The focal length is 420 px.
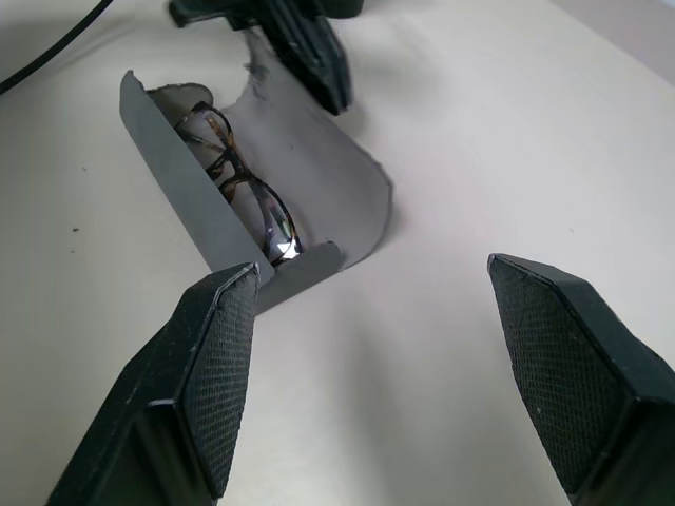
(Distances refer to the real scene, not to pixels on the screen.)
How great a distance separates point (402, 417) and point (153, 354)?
14.2cm

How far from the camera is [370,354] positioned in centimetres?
19.8

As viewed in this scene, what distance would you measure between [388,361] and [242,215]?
0.343ft

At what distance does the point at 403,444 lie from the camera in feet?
0.567

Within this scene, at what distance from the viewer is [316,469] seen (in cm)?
16.5

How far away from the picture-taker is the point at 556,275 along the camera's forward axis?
7.9cm

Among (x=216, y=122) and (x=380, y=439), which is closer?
(x=380, y=439)

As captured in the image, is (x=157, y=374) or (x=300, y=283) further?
(x=300, y=283)

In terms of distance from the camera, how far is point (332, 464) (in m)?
0.167

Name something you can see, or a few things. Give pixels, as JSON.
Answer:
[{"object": "glasses", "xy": [251, 198]}]

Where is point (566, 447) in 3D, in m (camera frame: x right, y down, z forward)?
(0.039, 0.033, 0.069)

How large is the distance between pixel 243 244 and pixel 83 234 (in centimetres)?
9.5

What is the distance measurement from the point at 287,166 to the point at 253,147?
27 mm

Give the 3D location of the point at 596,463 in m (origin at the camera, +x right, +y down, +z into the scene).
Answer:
(0.040, 0.032, 0.062)

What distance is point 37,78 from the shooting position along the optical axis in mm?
285

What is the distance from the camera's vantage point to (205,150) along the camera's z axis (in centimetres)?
23.3

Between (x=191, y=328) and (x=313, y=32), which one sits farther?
(x=313, y=32)

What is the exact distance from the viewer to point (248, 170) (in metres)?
0.235
